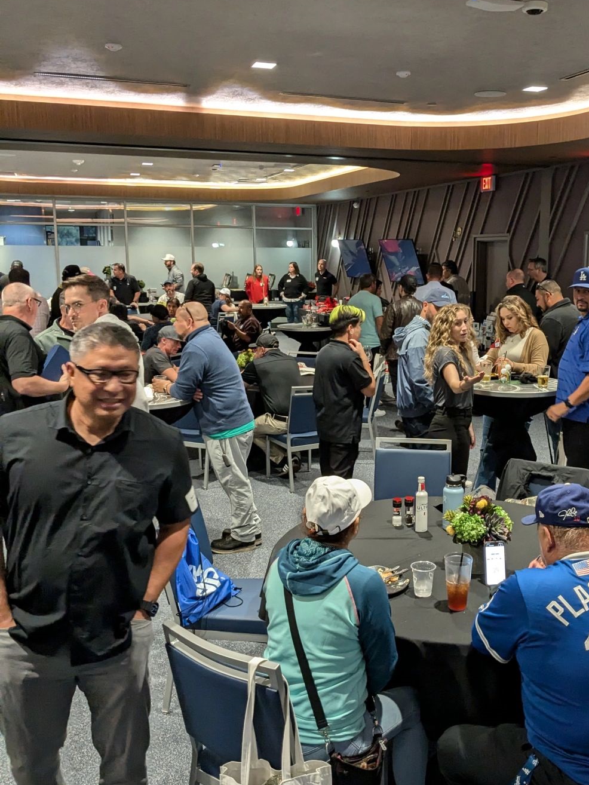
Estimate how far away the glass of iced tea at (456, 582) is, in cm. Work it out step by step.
Edge pixels: (458, 553), (458, 612)
True size ≈ 20.3 cm
Apparent size = 612 − 553 = 59 px
Focal length ≈ 710 px
Depth = focal length × true size / apparent size = 710 × 20.3 / 59 = 244.3 cm
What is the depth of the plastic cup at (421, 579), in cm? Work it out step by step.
Edge pixels: (423, 560), (423, 598)
True size ≈ 13.7 cm
Apparent size = 598 − 560 = 38 px
Depth = focal length × true size / apparent size = 710 × 13.7 / 38 = 256.0 cm
